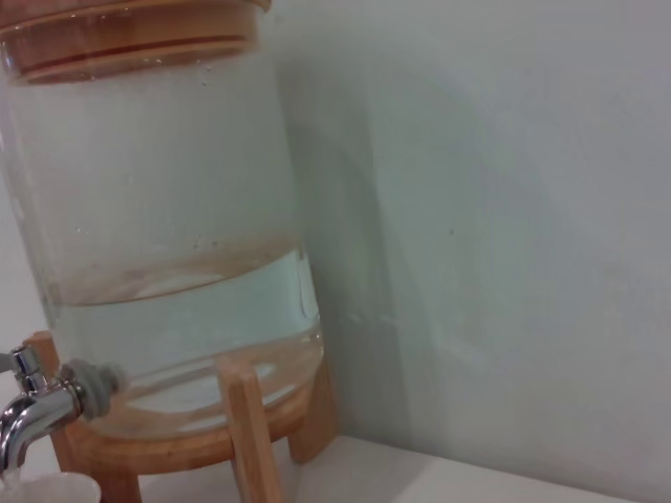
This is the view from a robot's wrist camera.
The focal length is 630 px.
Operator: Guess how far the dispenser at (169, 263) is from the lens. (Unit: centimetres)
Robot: 31
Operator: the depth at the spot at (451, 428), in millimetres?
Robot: 450
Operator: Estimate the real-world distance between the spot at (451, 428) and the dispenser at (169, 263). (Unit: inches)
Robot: 10
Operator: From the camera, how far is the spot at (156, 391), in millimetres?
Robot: 327
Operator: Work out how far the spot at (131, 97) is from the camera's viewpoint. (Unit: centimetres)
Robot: 29
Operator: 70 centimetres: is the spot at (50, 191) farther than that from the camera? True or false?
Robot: false
